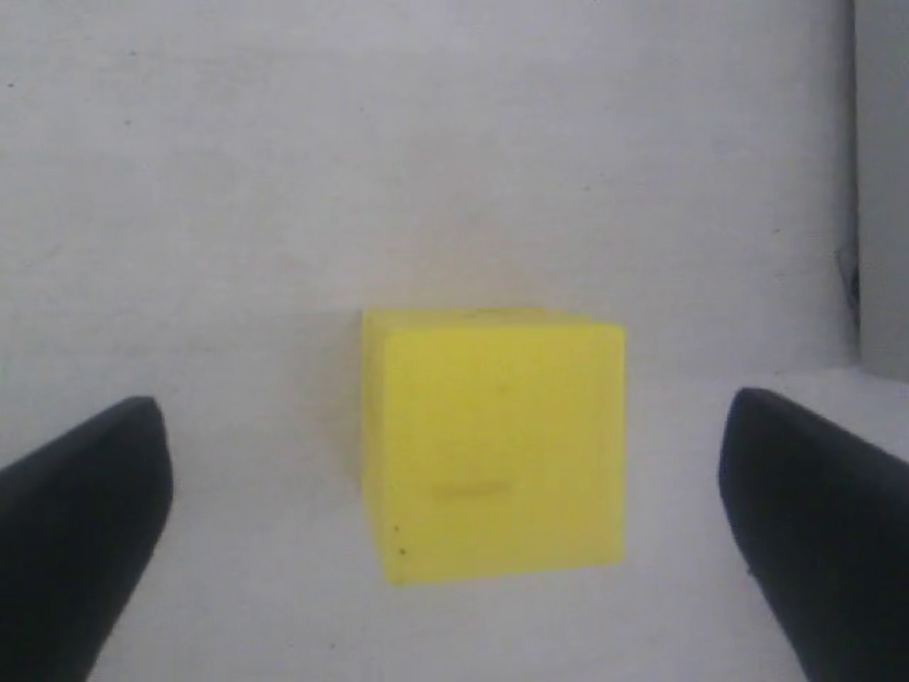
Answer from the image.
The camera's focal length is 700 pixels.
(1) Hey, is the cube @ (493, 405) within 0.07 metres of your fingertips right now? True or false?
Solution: True.
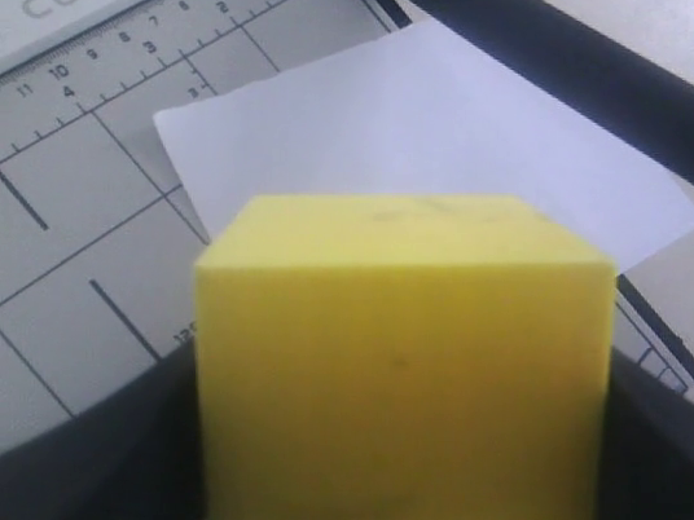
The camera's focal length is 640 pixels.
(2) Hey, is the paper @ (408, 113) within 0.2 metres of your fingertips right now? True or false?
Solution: True.
